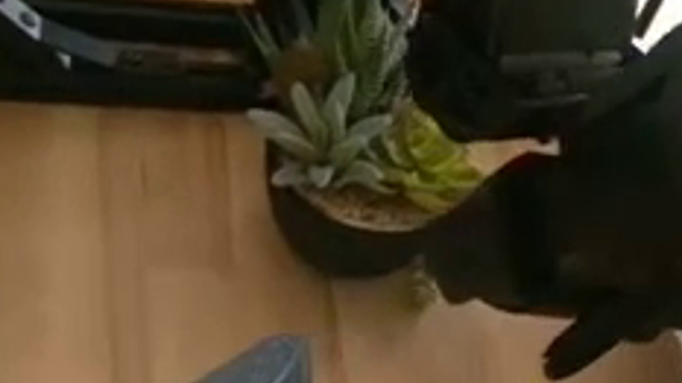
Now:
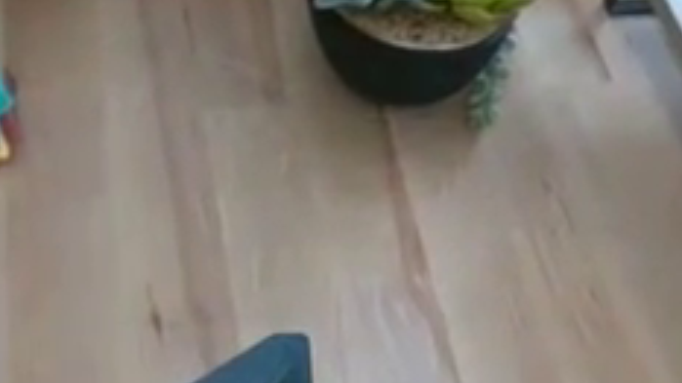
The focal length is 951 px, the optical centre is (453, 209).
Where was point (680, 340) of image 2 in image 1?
out of view
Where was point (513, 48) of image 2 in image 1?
hidden
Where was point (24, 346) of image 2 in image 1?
out of view
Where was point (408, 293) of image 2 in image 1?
out of view
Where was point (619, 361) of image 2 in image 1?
out of view
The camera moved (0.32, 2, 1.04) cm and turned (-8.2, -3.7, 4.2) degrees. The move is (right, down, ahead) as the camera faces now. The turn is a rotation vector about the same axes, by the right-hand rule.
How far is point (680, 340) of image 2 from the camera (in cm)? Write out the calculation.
Match in image 1: out of view, so can't triangulate
Estimated depth ≈ 43.4 cm
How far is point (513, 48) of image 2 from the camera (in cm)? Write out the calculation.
Match in image 1: hidden, so can't triangulate
Estimated depth ≈ 51.1 cm
